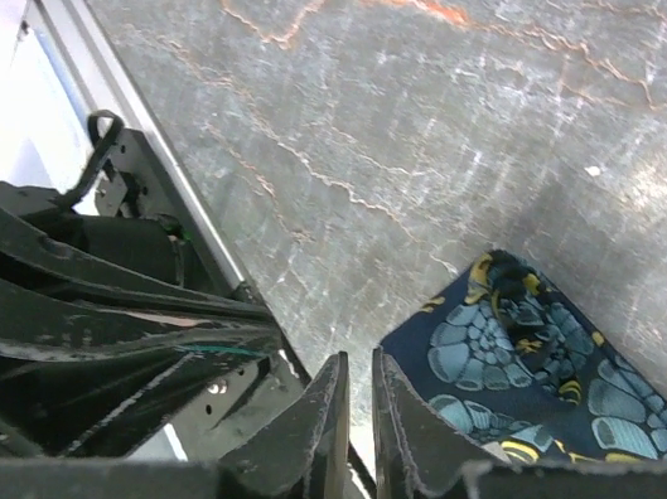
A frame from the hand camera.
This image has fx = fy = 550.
Straight-line distance, gripper fingertips to the patterned cloth @ (503, 355)? [centimetres] 4.1 centimetres
